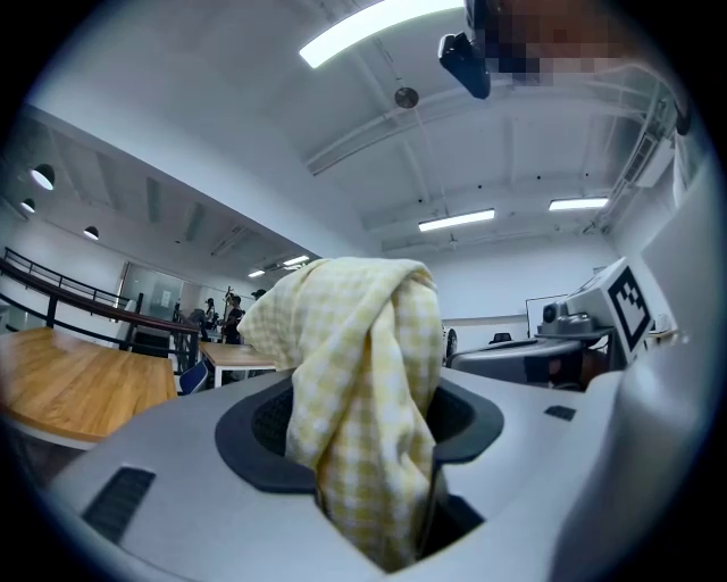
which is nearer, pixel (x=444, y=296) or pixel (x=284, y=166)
Pixel (x=284, y=166)

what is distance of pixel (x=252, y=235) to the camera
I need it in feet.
12.8 ft

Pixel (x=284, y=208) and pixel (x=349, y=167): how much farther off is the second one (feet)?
1.4 ft

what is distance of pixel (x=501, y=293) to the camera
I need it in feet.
9.4 ft

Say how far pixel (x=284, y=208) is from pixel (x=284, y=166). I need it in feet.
1.9 ft

